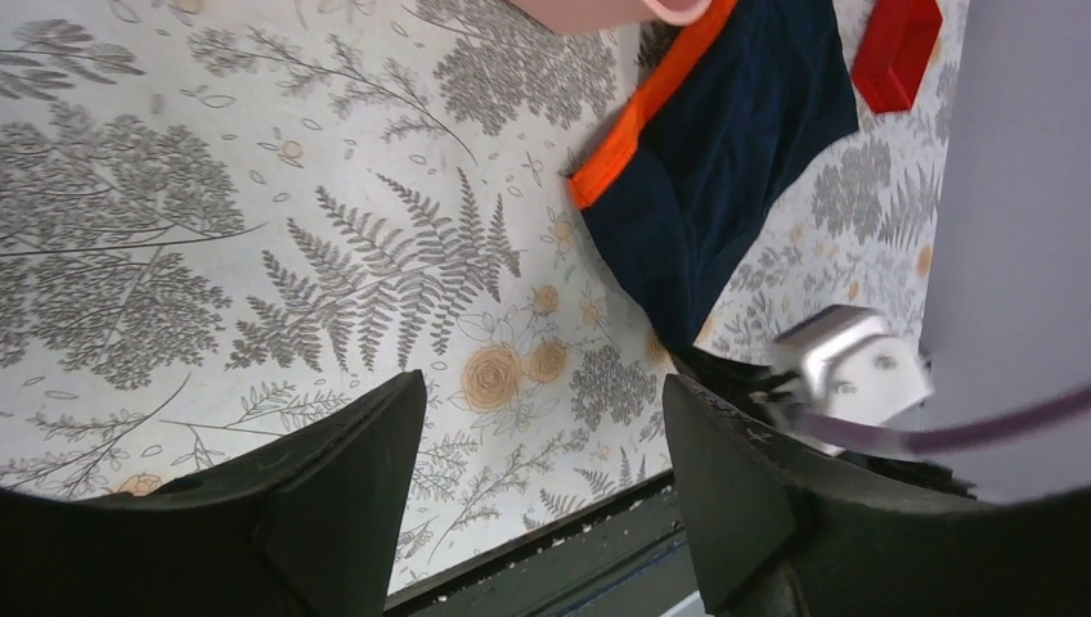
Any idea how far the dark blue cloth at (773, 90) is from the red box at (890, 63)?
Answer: Approximately 15.4 cm
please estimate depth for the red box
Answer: Approximately 48.3 cm
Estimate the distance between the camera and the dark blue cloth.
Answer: Approximately 41.9 cm
